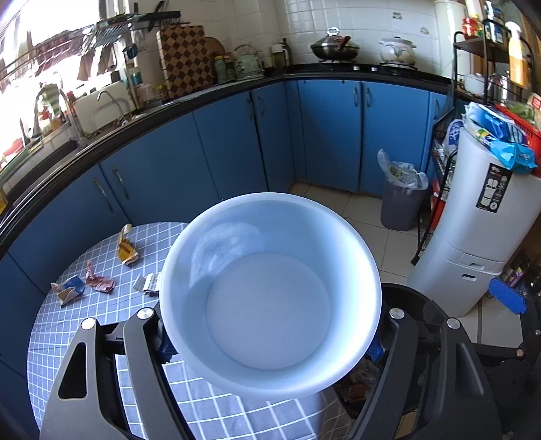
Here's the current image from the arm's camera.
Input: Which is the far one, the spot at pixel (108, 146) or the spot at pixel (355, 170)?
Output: I'd go with the spot at pixel (355, 170).
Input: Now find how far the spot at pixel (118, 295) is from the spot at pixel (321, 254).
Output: 345 millimeters
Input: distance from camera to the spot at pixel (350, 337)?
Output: Roughly 74 millimeters.
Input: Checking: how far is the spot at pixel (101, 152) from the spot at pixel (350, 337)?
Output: roughly 653 millimeters
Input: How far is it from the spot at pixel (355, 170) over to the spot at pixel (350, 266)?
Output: Roughly 1304 millimeters in a straight line.
